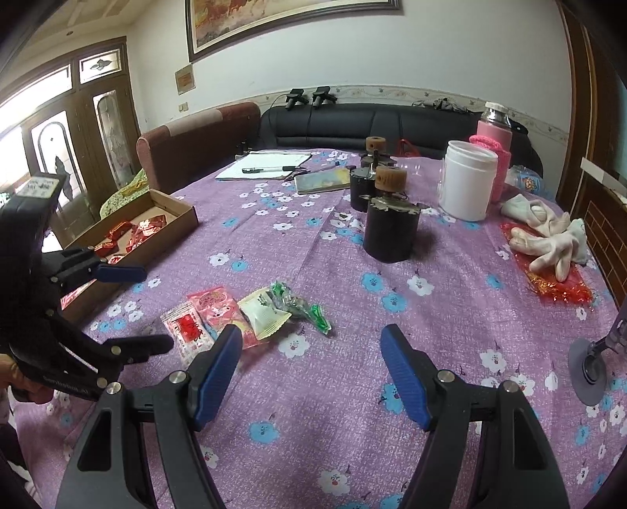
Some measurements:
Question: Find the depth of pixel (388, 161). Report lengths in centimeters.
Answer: 36.8cm

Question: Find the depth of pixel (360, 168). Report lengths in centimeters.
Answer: 34.4cm

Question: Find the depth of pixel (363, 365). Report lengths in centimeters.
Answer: 16.7cm

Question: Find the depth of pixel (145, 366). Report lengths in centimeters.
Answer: 16.9cm

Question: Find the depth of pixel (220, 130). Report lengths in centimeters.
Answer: 136.0cm

